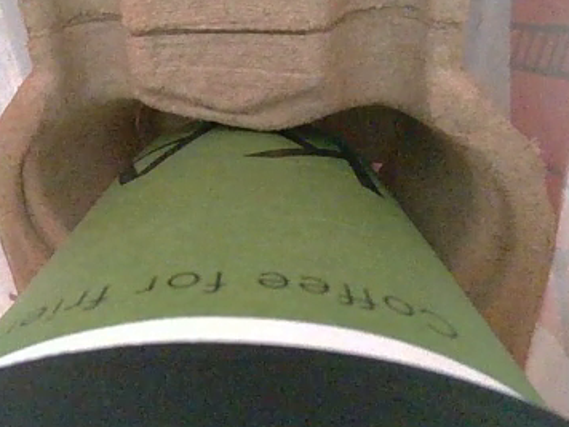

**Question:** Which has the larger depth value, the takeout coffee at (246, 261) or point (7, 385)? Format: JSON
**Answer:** {"estimate": "takeout coffee at (246, 261)"}

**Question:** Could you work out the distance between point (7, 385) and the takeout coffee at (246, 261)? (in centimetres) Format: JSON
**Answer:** {"estimate_cm": 3.1}

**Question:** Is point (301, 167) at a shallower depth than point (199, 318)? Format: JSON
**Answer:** {"estimate": false}

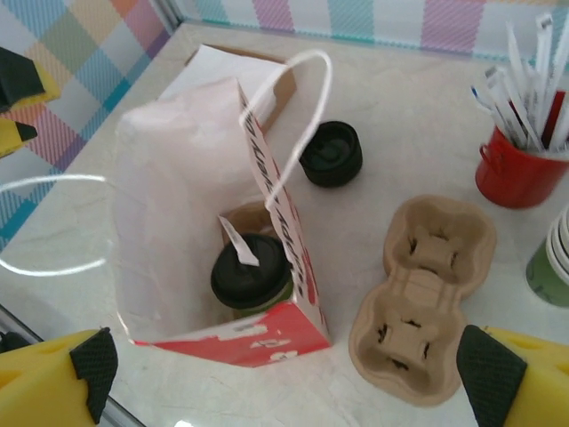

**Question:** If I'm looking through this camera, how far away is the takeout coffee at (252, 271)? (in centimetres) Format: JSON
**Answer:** {"estimate_cm": 35.0}

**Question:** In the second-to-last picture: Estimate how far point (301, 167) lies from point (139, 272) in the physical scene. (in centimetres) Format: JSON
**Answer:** {"estimate_cm": 4.3}

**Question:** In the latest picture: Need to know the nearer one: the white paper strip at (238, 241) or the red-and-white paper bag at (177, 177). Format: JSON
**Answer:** {"estimate": "white paper strip"}

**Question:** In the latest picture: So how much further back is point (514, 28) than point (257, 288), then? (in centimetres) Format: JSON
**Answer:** {"estimate_cm": 18.8}

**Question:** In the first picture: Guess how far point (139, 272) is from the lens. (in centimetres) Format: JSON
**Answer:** {"estimate_cm": 7.4}

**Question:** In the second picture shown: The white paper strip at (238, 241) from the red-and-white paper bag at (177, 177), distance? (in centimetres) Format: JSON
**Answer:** {"estimate_cm": 11.4}

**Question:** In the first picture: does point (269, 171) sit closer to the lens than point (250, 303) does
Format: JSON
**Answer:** {"estimate": false}

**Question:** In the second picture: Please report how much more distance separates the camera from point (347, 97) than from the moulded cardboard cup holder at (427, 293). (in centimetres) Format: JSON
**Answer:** {"estimate_cm": 25.4}

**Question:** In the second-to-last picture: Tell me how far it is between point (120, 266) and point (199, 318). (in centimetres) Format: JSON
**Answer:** {"estimate_cm": 1.9}

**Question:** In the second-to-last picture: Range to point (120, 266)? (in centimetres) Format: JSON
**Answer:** {"estimate_cm": 7.7}

